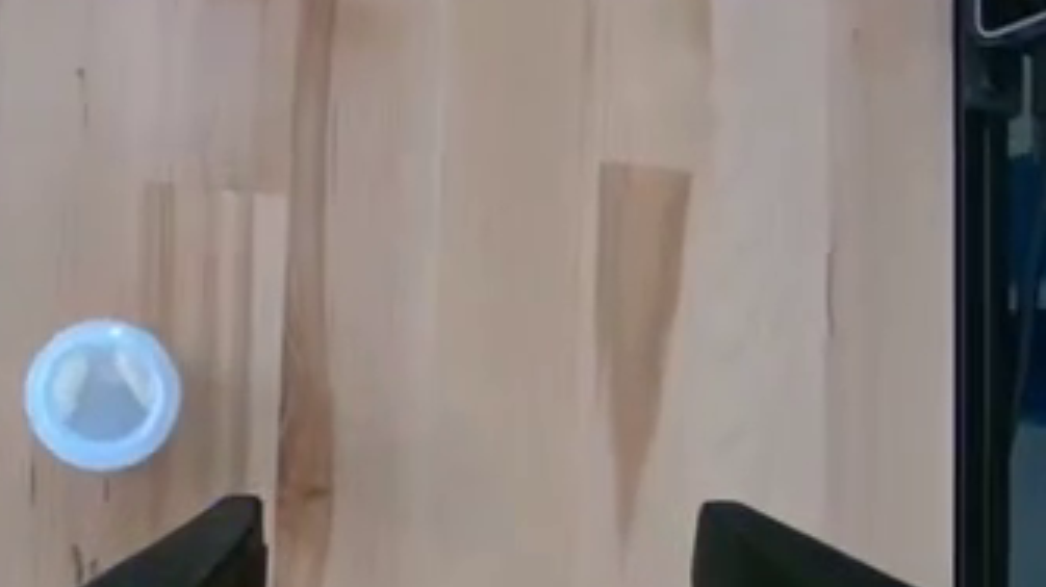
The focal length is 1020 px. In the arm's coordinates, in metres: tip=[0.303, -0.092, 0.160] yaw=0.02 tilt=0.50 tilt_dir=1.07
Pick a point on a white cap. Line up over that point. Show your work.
White cap: at (101, 391)
Spot straight below the gripper: (285, 494)
Error right in the picture ≈ -0.047 m
Error up in the picture ≈ 0.023 m
Picture right, in the arm's axes = (cos(yaw), sin(yaw)) = (cos(0.02), sin(0.02)) = (1.000, 0.020)
Picture up, in the arm's axes = (-sin(yaw), cos(yaw)) = (-0.020, 1.000)
Move = error right × picture right + error up × picture up = -0.047 × (1.000, 0.020) + 0.023 × (-0.020, 1.000) = (-0.047, 0.022) m
Target = tip + move = (0.303, -0.092) + (-0.047, 0.022) = (0.256, -0.070) m
Length of the move = √((-0.047)² + 0.022²) = 0.052 m
Already lined up (within 0.02 m)? 0.052 ≥ 0.02, so no
